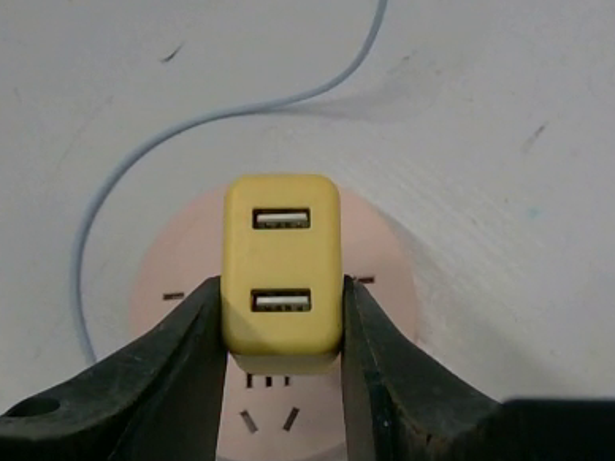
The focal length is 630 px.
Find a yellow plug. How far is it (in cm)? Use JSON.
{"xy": [281, 217], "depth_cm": 13.3}
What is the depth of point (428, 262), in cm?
23.7
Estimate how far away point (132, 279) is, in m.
0.252
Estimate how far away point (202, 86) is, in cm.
28.2
